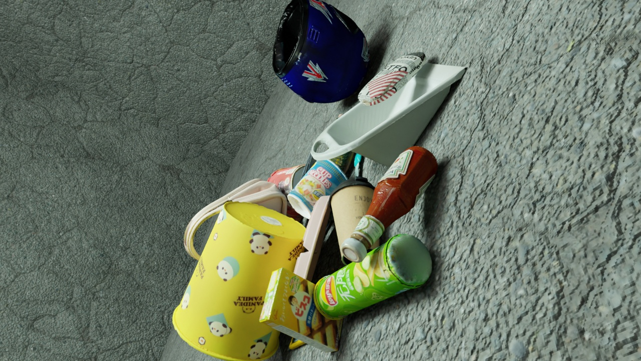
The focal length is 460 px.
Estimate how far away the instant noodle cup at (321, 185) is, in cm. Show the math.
Opposite edges: (336, 164), (294, 210)
Actual span ≈ 13.3 cm
Apparent span = √((336 − 294)² + (210 − 164)²) = 62 px
Depth = focal length × actual span ÷ apparent span = 460 × 13.3 ÷ 62 = 98.7 cm
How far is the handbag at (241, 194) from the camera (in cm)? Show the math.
Opposite edges: (183, 244), (282, 192)
Actual span ≈ 25.3 cm
Apparent span = √((282 − 183)² + (244 − 192)²) = 112 px
Depth = focal length × actual span ÷ apparent span = 460 × 25.3 ÷ 112 = 103.9 cm
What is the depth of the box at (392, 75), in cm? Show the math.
Opposite edges: (361, 103), (422, 52)
Actual span ≈ 14.8 cm
Apparent span = √((422 − 361)² + (103 − 52)²) = 80 px
Depth = focal length × actual span ÷ apparent span = 460 × 14.8 ÷ 80 = 85.1 cm
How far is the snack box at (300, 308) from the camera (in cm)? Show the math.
Opposite edges: (266, 292), (341, 327)
Actual span ≈ 13.3 cm
Apparent span = √((341 − 266)² + (327 − 292)²) = 83 px
Depth = focal length × actual span ÷ apparent span = 460 × 13.3 ÷ 83 = 73.7 cm
